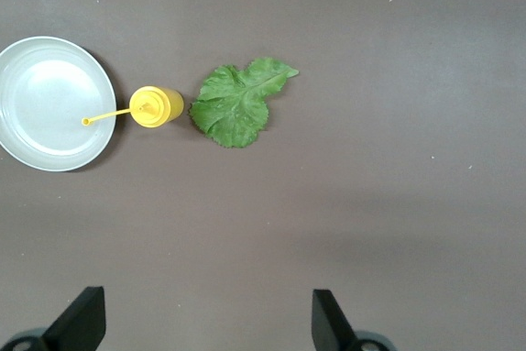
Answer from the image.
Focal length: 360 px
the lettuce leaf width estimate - 0.104 m
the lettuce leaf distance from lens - 0.539 m
